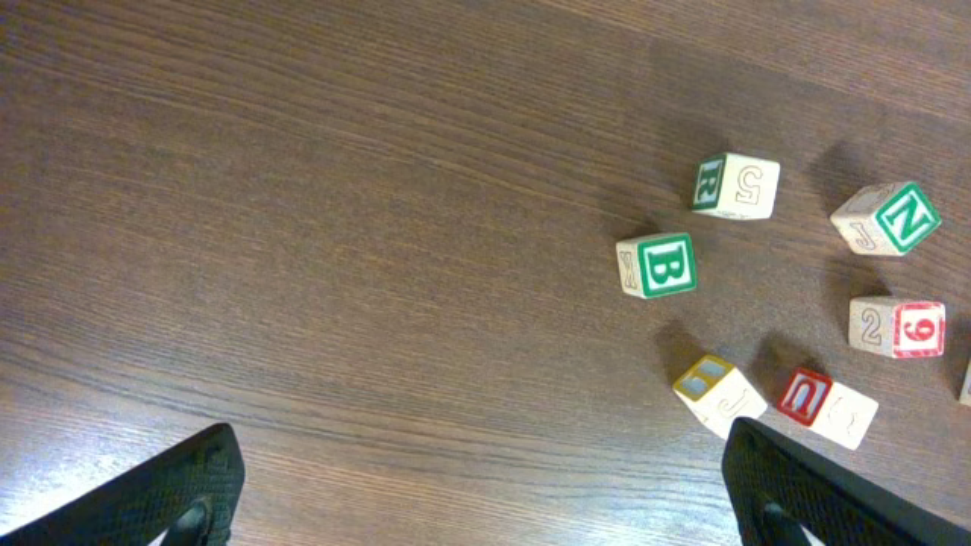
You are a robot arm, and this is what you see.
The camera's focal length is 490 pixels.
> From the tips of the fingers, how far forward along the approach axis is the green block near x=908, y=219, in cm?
18.1
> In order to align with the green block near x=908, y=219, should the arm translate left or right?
right
